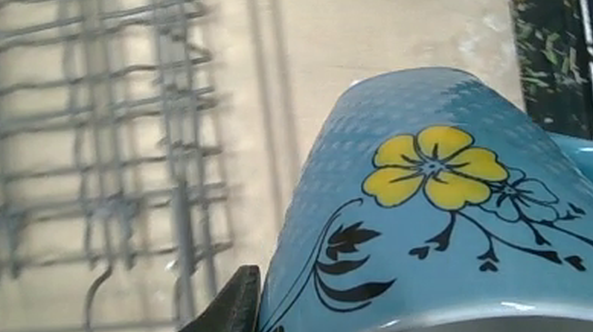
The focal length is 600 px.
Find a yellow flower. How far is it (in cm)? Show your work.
Location: (436, 160)
Edge pixels: (374, 163), (506, 172)
Size in the image = √((506 − 374)² + (172 − 163)²) = 132 px
Physical size ≈ 2.7 cm
Distance = focal length × physical size ÷ size in the image = 600 × 2.7 ÷ 132 = 12.3 cm
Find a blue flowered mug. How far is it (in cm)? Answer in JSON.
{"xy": [453, 235], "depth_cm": 10.0}
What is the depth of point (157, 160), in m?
0.38
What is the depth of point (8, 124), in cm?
39.7
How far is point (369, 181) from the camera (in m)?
0.12
